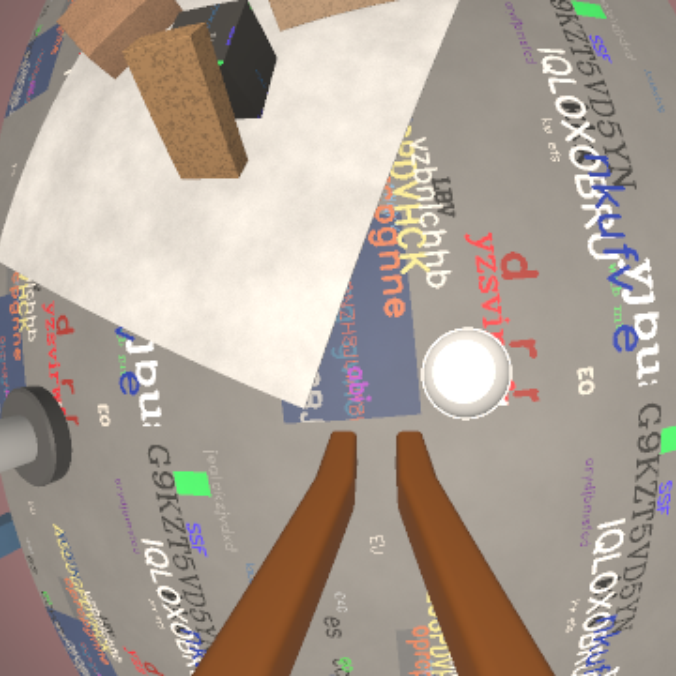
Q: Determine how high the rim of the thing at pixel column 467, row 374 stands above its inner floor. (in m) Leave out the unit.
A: 0.013
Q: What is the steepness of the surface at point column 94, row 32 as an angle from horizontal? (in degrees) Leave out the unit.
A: 1
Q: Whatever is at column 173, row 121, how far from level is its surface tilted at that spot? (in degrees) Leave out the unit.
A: 63
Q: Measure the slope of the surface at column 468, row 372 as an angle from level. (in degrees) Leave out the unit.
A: 0
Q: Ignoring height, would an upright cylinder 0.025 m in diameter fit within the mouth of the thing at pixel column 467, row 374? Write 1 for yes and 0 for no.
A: 1
